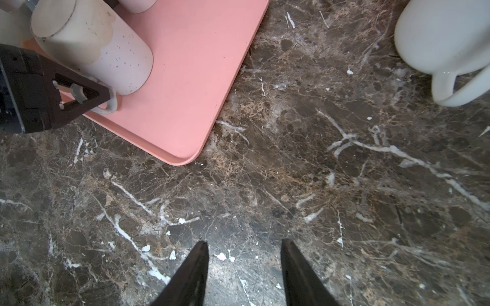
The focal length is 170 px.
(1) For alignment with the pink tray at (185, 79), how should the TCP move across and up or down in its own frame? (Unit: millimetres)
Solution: left: 82 / up: 63
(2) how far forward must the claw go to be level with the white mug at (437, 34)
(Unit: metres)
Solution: 0.116
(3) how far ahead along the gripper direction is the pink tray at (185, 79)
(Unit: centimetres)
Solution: 20.4
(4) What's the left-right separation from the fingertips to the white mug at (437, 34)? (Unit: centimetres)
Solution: right: 17.3
